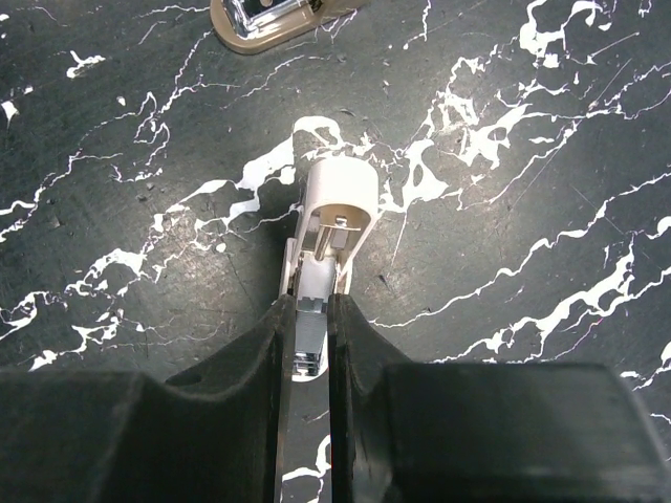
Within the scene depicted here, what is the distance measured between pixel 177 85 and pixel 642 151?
0.222 meters

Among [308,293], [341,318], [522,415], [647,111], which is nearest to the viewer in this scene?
[522,415]

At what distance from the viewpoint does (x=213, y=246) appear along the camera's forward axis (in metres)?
0.183

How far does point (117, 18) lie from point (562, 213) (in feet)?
0.710

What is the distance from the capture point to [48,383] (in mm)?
32

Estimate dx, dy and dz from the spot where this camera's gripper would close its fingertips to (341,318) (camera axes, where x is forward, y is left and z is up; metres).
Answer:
(-0.034, -0.009, -0.001)

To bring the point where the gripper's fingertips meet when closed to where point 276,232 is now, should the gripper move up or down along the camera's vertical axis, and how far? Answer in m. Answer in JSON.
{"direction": "up", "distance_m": 0.027}

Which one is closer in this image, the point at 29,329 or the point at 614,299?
the point at 29,329

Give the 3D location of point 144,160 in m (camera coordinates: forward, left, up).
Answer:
(0.173, 0.081, 0.040)

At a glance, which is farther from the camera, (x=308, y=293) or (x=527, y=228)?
(x=527, y=228)

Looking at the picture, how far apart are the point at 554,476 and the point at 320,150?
0.167m

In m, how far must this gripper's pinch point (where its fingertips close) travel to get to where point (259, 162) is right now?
0.069

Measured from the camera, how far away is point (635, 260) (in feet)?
0.698

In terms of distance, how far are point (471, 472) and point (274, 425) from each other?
0.056m

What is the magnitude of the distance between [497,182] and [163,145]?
15.2cm

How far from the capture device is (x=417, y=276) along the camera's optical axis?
0.649 feet

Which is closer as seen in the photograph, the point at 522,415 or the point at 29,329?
the point at 522,415

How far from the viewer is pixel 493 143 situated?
192 millimetres

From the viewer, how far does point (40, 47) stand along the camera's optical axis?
161 mm

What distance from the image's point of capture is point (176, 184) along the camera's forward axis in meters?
0.176

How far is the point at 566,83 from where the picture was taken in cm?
19.2

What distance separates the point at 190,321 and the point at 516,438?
176 mm

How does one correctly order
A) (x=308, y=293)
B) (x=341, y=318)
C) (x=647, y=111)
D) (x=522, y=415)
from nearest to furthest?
(x=522, y=415) → (x=341, y=318) → (x=308, y=293) → (x=647, y=111)

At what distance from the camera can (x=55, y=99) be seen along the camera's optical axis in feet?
0.540

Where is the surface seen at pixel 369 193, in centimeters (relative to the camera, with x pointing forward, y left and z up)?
(12.2, -1.0, 1.8)

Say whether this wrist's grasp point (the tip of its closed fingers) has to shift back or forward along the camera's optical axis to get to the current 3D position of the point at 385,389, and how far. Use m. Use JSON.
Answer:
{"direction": "back", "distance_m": 0.108}

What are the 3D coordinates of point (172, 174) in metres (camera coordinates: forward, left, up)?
(0.175, 0.070, 0.035)
